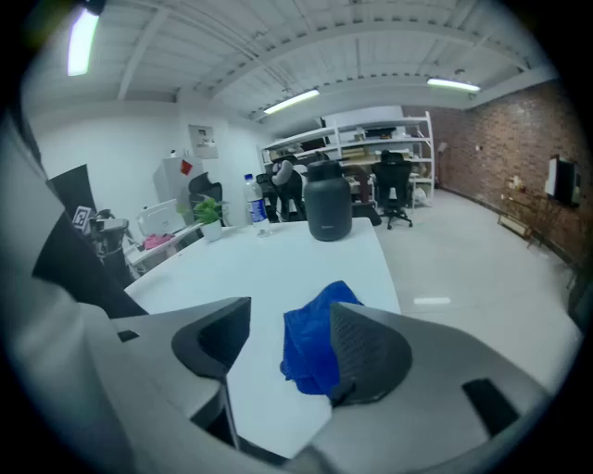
If I'm looking through this camera, how far away is pixel (270,187)?
2.726 metres
I need the actual distance from pixel (270,187) to pixel (418,254), not the on-screen one.
2.673 metres
Taking depth into account, what's the distance between pixel (169,287) and pixel (367,143)?
3.487 metres
How much farther than pixel (262,356) is pixel (169,287) from the camera?
0.167 metres
